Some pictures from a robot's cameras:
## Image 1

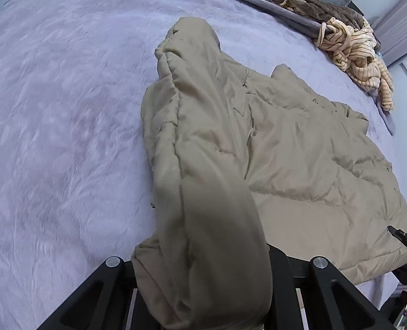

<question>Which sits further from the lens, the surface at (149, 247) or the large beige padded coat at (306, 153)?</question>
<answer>The large beige padded coat at (306, 153).</answer>
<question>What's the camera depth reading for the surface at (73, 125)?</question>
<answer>6.8 in.</answer>
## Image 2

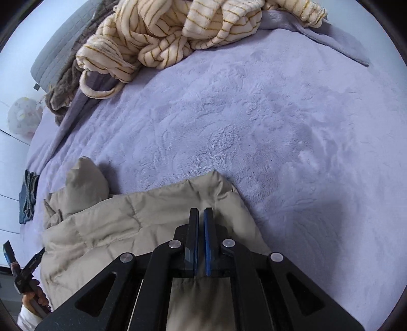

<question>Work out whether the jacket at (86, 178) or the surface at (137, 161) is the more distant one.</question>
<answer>The surface at (137, 161).</answer>
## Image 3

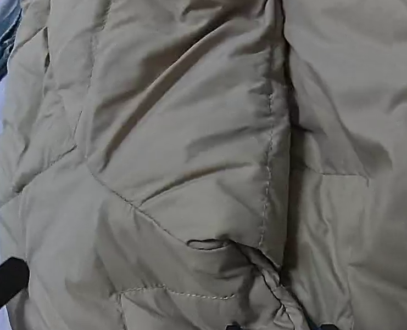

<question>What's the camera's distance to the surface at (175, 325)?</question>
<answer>4.1 in.</answer>
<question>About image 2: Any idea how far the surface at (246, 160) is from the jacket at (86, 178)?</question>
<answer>7.2 in.</answer>
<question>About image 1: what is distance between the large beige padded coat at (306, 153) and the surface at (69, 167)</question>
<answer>10.4 in.</answer>
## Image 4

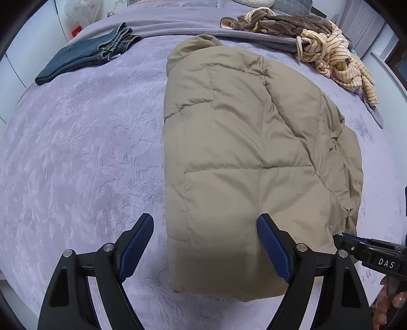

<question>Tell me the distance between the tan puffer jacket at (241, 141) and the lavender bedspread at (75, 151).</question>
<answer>10.4 in.</answer>
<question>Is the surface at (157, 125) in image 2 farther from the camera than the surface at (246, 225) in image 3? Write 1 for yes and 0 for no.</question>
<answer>1</answer>
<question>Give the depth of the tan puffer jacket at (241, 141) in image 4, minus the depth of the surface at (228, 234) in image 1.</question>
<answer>2.5 in.</answer>
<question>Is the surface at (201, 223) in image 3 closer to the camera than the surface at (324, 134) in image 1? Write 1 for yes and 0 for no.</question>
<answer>1</answer>
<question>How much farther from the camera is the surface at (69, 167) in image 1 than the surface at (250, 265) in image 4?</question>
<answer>2.2 in.</answer>
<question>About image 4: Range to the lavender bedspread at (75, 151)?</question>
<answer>8.0 in.</answer>
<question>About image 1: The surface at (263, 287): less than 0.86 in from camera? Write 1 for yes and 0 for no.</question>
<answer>0</answer>
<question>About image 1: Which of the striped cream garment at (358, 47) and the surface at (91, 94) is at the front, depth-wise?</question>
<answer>The surface at (91, 94).</answer>
